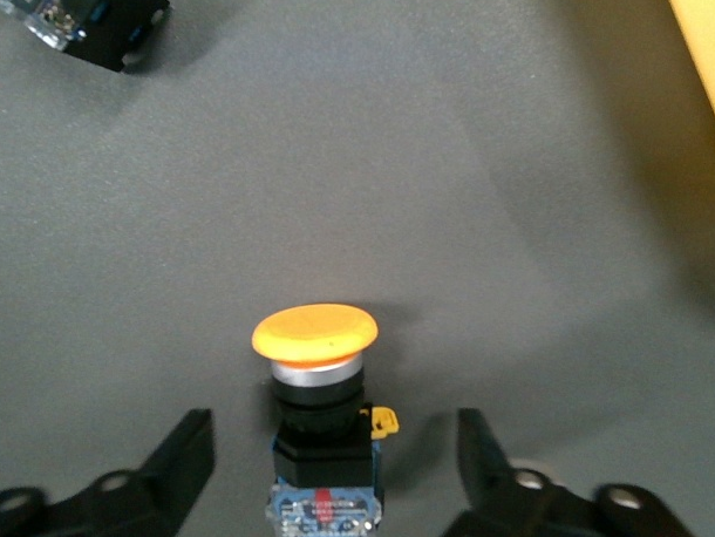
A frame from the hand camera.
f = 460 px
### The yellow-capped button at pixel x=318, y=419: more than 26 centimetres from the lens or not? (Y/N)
N

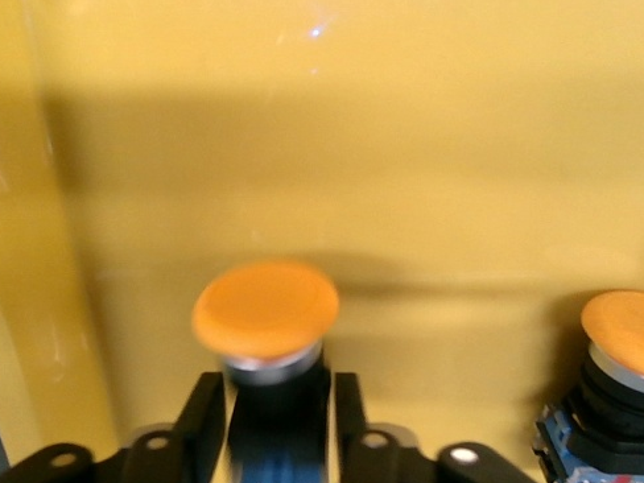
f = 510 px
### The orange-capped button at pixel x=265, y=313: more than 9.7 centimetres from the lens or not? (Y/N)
Y

